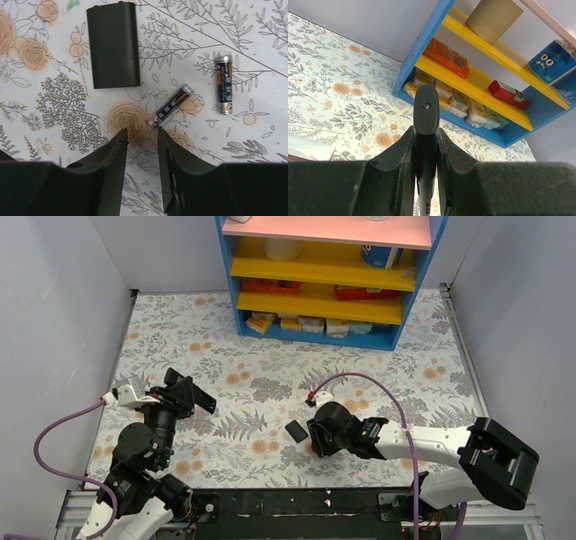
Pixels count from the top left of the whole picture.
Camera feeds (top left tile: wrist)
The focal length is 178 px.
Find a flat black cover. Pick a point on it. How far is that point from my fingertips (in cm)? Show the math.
Where the fingertips would meet: pixel (142, 132), depth ≈ 14.9 cm
Flat black cover: pixel (112, 44), depth ≈ 13.5 cm
Ahead = object depth − fingertip depth = 13.5 − 14.9 = -1.4 cm
Right of the fingertips ≈ -2.3 cm
Down from the fingertips ≈ -6.9 cm
Straight-line distance = √(ahead² + right² + down²) = √((-1.4)² + (-2.3)² + (-6.9)²) = 7.4 cm
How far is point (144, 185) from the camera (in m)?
0.168
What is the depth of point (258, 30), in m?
0.121
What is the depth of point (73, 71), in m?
0.153
